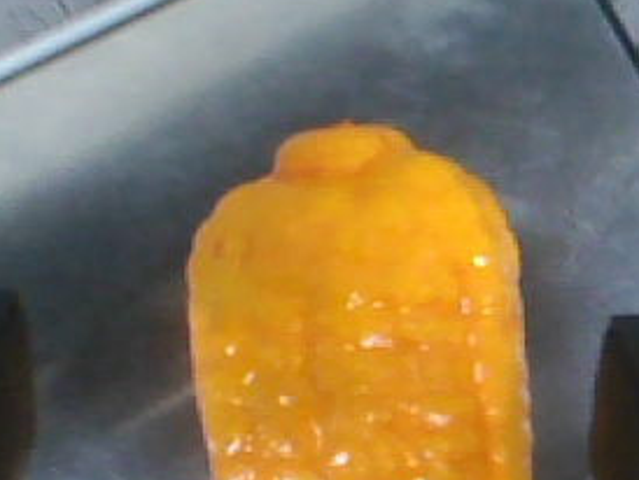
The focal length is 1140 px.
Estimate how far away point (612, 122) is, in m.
0.179
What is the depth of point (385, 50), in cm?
18.4
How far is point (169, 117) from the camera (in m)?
0.182
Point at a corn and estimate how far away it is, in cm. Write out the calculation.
Pixel: (355, 318)
Edge pixels: (209, 451), (527, 419)
Size in pixels = √((527 − 209)² + (451 − 419)²) = 320 px
Actual size ≈ 3.8 cm
Depth = focal length × actual size ÷ size in pixels = 1140 × 3.8 ÷ 320 = 13.5 cm
